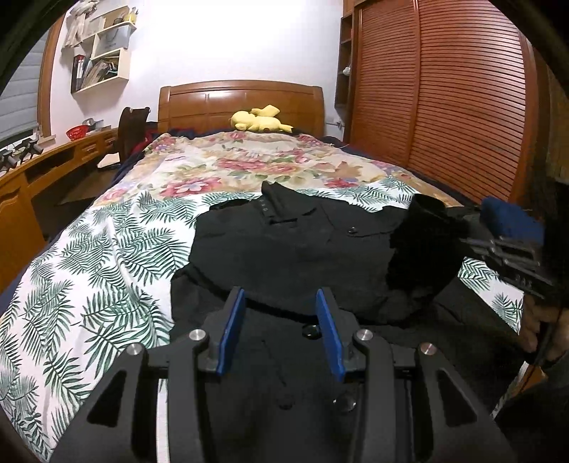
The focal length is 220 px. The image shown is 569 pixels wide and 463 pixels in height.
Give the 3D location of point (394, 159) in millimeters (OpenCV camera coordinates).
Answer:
(700, -485, 1174)

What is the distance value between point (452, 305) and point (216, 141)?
151.8cm

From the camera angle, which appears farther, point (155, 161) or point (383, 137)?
point (383, 137)

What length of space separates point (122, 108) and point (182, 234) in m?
1.925

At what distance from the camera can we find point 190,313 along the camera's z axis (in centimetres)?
24.3

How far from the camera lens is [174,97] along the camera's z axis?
1.408 meters

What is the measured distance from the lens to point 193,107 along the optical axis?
4.856ft

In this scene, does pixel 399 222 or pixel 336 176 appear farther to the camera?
pixel 336 176

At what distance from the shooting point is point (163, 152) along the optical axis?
117.6 cm

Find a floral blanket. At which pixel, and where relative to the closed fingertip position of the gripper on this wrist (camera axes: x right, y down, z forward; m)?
(248, 164), offset (-0.159, -0.372, 0.843)

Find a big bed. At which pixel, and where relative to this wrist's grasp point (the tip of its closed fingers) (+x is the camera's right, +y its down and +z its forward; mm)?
(106, 270), offset (-321, 26, 167)

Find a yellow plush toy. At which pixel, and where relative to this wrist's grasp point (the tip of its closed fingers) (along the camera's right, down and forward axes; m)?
[259,120], offset (-0.182, -0.937, 1.398)

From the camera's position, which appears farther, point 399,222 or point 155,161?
point 155,161

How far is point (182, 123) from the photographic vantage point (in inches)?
58.89

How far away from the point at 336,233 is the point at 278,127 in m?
1.415

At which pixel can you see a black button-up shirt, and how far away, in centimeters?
(302, 249), 40.1 centimeters

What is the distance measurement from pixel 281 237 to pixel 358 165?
684 mm

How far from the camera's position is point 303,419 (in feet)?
0.447

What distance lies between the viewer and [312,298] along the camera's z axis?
0.962 feet

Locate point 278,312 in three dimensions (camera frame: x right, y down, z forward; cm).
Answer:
(-0.6, 9.5, 26.2)

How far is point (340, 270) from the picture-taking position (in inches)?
13.91
